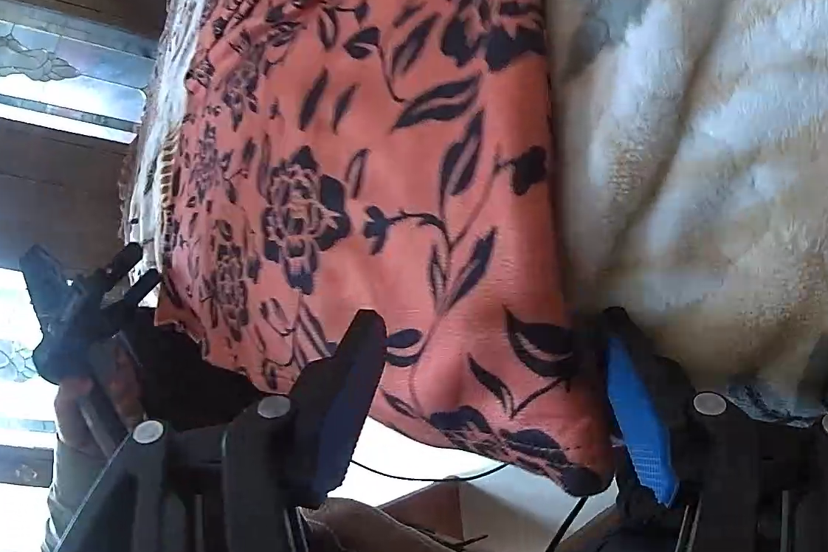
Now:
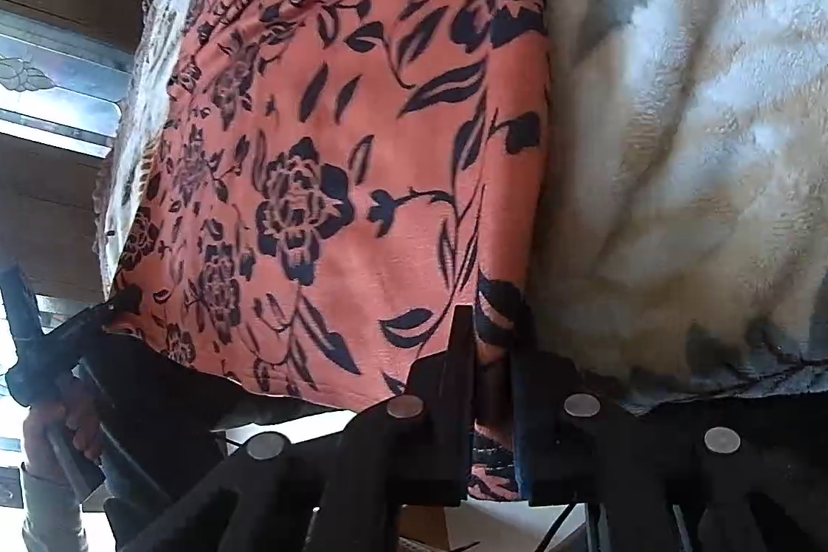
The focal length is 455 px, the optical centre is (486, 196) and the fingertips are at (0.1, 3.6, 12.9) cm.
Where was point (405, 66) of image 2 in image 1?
[398, 77]
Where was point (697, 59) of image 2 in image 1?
[695, 86]
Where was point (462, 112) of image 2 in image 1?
[451, 132]
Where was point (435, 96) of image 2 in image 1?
[426, 112]
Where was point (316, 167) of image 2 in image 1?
[315, 178]
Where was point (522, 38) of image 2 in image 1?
[521, 62]
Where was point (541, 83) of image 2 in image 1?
[543, 115]
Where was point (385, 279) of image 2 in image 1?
[379, 296]
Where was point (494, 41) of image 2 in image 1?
[490, 61]
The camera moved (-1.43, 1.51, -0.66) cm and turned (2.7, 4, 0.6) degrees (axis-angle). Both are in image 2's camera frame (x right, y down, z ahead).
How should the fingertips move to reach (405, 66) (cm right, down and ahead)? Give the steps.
In image 1: (398, 77)
Lens distortion: small
With the camera's turn undone = (398, 77) rotated by (-2.7, -4, -0.6) degrees = (365, 99)
Shift in x = 365 - 405 = -40 px
Pixels from centre = 365 - 486 = -121 px
Depth = (focal length * move right - pixels from centre * move ahead) / shift = (455 * (-1.43) - (-121) * (-0.66)) / (-40) = (-650.65 - 79.86) / (-40) = -730.51 / (-40) = 18.3 cm
Right of the camera ~ -3.4 cm
Down from the camera ~ -5.4 cm
From the fingertips = (right, down, depth) - fingertips = (-3.4, -5.4, 18.3) - (0.1, 3.6, 12.9) = (-3.5, -9.0, 5.4) cm
Would closing now pinch that exact spot? no
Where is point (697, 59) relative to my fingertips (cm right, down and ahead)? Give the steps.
In image 1: (695, 86)
Lens distortion: too large to triangulate
Depth ~ 11.0 cm
Right of the camera ~ 5.7 cm
Down from the camera ~ -3.7 cm
From the fingertips = (right, down, depth) - fingertips = (5.7, -3.7, 11.0) - (0.1, 3.6, 12.9) = (5.6, -7.3, -1.9) cm
Would closing now pinch that exact spot? no
